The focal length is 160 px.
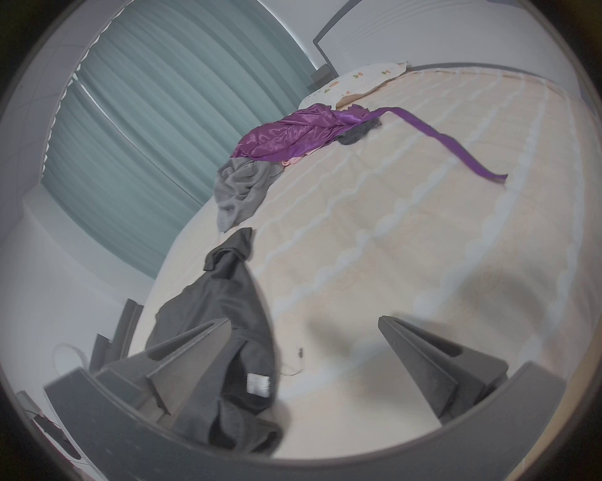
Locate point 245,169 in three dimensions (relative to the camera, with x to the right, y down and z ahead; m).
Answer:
(-0.135, -0.173, 0.365)

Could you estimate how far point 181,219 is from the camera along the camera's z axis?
156.7 cm

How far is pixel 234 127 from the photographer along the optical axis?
1.20 m

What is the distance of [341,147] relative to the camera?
0.30 metres

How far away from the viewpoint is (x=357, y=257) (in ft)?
0.47

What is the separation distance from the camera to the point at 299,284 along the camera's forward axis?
0.17 meters

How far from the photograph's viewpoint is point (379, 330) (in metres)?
0.10

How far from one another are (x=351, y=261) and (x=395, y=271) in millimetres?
41

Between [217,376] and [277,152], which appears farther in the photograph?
[277,152]

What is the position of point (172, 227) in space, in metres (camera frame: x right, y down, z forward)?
(-1.482, -0.155, 1.583)

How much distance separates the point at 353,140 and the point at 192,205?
1.77 meters

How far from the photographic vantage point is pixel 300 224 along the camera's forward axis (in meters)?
0.23

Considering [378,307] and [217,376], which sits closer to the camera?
[378,307]

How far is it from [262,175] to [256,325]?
35.4cm

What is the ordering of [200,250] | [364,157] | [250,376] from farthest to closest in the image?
[200,250] > [364,157] > [250,376]

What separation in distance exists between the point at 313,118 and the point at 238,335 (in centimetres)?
45.8

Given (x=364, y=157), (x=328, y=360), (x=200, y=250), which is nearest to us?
(x=328, y=360)

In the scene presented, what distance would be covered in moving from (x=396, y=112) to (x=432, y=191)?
25.8cm

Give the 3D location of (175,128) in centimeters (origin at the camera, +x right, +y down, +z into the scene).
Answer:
(-111.3, -99.7, 103.6)

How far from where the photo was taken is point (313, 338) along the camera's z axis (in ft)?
0.40

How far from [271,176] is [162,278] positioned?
0.84m

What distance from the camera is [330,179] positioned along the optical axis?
0.818 ft

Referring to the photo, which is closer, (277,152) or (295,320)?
(295,320)
